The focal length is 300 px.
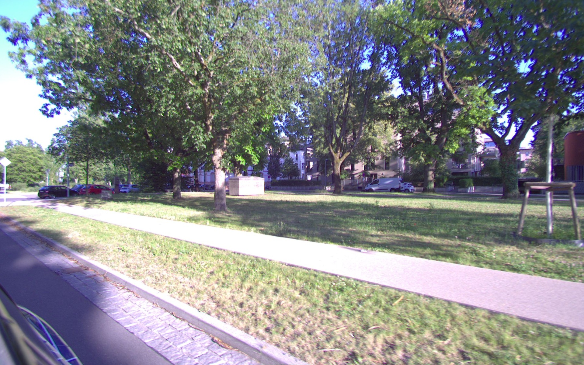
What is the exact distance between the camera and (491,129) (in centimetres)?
1919

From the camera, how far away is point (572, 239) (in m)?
5.40

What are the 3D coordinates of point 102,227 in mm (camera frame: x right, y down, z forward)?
(-5817, 1402, 9542)

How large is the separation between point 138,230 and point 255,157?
22209 mm

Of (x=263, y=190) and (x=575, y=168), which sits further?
(x=575, y=168)

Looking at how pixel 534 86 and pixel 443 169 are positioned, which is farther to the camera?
pixel 443 169

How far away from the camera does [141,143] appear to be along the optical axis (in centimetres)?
1934

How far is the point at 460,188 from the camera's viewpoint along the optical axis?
40.4m

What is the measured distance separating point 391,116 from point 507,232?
25.6 m

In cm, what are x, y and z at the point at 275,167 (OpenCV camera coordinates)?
(-285, -309, 6956)

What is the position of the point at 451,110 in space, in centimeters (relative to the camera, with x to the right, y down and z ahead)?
(1696, -712, 3146)

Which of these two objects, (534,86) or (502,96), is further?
(502,96)

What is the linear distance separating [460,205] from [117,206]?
1780 centimetres

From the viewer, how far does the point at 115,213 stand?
14.2 metres

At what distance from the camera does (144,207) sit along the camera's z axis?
50.6 ft

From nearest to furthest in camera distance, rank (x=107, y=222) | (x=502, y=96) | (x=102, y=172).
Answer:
(x=502, y=96)
(x=107, y=222)
(x=102, y=172)

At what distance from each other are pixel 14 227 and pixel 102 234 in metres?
5.43

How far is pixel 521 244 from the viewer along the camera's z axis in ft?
18.1

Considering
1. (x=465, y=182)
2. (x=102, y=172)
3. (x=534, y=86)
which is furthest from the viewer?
(x=102, y=172)

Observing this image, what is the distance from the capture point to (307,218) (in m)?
10.0

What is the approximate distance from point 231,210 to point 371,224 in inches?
268

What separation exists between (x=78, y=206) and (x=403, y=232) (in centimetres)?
1871

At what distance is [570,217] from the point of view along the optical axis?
9.60 m
